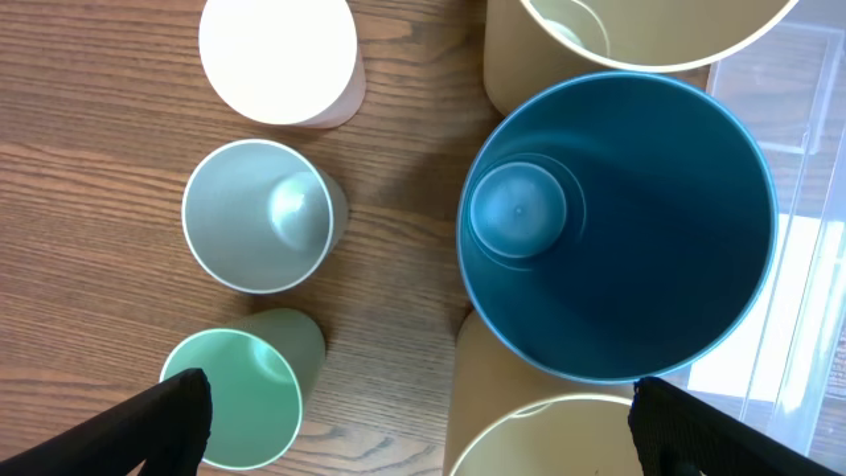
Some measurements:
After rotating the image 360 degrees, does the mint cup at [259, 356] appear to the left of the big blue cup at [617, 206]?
Yes.
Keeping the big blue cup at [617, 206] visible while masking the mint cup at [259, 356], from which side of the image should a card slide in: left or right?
Left.
